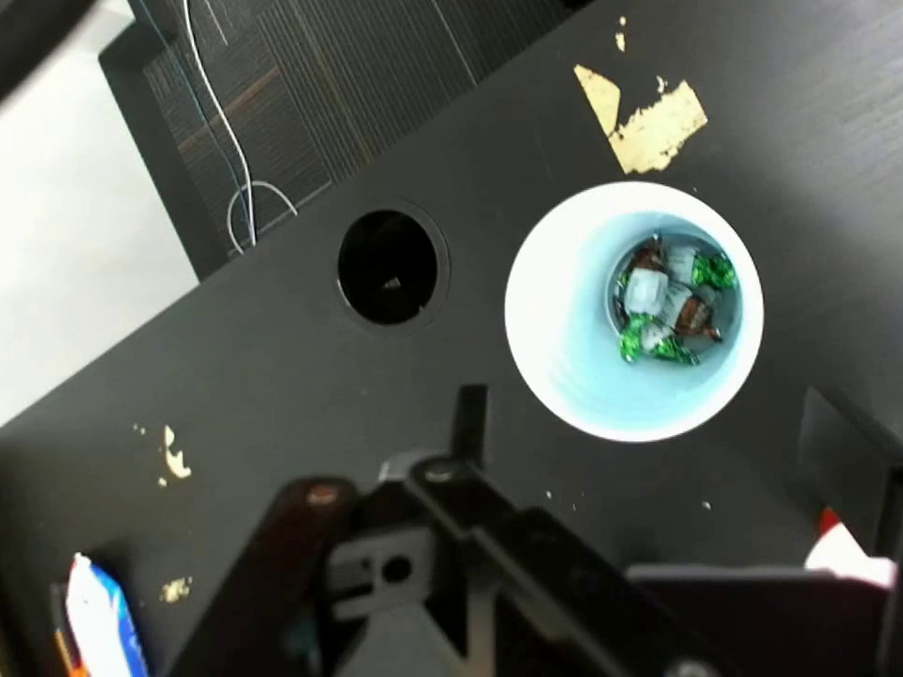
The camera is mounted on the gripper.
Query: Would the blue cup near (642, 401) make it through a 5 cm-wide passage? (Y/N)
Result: N.
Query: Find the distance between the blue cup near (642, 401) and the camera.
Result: About 296 mm.
